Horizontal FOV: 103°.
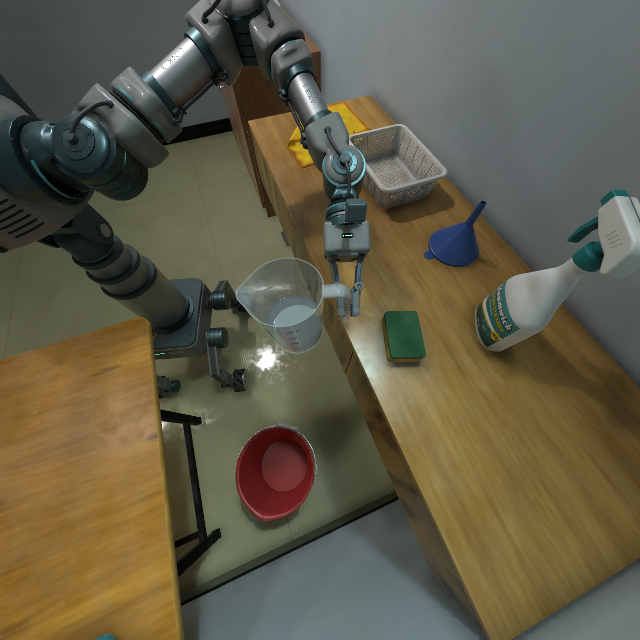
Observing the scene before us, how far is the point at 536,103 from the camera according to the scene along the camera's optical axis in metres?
0.463

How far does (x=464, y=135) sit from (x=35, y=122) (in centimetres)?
83.3

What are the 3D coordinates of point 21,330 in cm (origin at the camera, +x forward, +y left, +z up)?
(141.7, 167.5, -5.9)

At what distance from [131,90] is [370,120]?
70.6 cm

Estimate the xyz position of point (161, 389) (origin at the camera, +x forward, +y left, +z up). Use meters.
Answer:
(1.177, 0.739, -0.324)

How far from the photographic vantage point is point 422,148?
2.142 ft

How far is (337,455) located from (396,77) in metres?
1.407

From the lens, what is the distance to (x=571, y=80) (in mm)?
410

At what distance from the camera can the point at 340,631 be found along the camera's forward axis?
457 mm

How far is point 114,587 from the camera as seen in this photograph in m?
0.403

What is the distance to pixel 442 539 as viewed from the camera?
1.212 ft

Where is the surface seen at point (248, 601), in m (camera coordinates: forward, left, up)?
(0.702, 0.199, -0.782)

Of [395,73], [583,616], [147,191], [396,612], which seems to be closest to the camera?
[583,616]

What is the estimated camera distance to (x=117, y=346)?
57.9cm

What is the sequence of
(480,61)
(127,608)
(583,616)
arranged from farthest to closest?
1. (480,61)
2. (127,608)
3. (583,616)

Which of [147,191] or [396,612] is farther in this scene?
[147,191]

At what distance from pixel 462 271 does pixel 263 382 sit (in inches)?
40.70

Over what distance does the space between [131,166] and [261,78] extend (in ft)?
3.555

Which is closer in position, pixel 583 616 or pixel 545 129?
pixel 583 616

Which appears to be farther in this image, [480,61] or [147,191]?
[147,191]

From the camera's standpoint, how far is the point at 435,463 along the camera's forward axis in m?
0.406

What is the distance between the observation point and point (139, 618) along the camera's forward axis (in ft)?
1.272

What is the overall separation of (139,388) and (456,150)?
3.106 ft
